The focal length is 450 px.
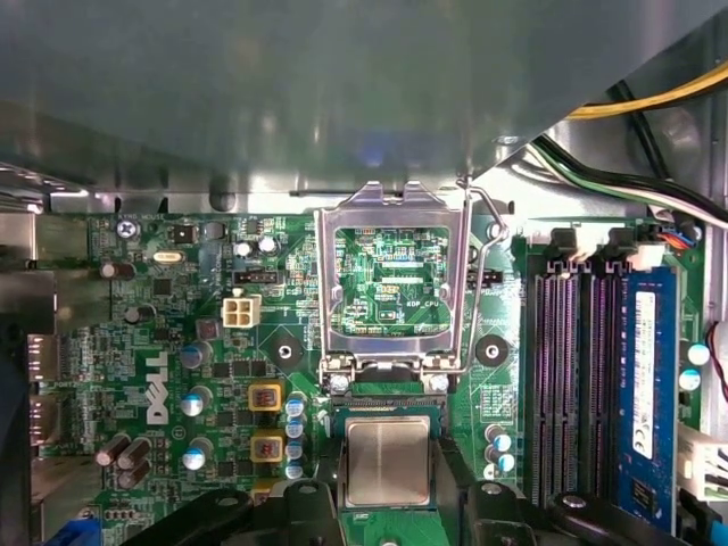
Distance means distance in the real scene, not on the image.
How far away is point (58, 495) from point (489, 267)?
160 millimetres

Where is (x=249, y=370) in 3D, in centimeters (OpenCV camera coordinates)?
(-4.2, 3.4, 16.4)

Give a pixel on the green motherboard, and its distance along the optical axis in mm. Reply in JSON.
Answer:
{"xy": [172, 330], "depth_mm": 163}

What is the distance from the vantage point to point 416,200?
0.14 metres

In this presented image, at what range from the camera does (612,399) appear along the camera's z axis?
0.531 ft

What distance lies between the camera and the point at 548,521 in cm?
10.8

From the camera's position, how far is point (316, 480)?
4.59 inches

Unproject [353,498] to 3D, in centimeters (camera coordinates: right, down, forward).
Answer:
(-0.4, 7.7, 15.7)

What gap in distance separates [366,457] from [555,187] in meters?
0.12

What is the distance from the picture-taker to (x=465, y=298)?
16.5 centimetres

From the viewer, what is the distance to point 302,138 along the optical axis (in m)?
0.10

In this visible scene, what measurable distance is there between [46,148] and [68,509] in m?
0.11

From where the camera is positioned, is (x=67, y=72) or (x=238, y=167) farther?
(x=238, y=167)

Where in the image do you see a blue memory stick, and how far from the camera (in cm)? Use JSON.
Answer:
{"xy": [643, 377], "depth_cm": 14.7}

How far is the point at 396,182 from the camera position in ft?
0.50

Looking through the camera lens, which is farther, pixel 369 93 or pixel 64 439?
pixel 64 439

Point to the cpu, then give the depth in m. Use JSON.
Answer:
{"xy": [387, 461], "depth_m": 0.157}

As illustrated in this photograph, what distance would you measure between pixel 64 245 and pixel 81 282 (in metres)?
0.01

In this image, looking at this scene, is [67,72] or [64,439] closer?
[67,72]

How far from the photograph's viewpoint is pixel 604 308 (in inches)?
6.35
